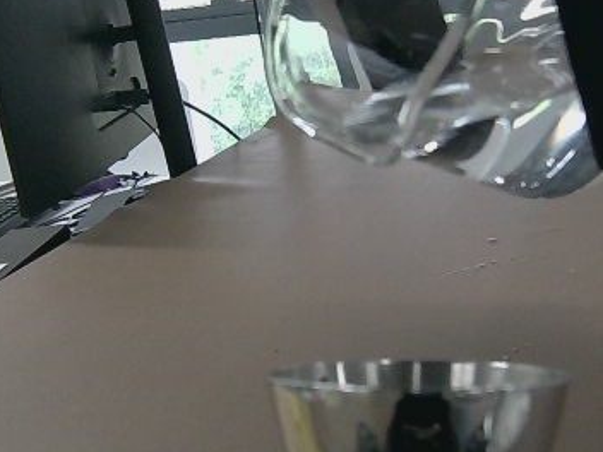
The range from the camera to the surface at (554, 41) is 0.224 meters.
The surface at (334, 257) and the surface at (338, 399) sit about 0.585 meters from each other.
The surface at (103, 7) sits 1.097 meters from the camera.
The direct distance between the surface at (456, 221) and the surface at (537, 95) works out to 0.521 meters.
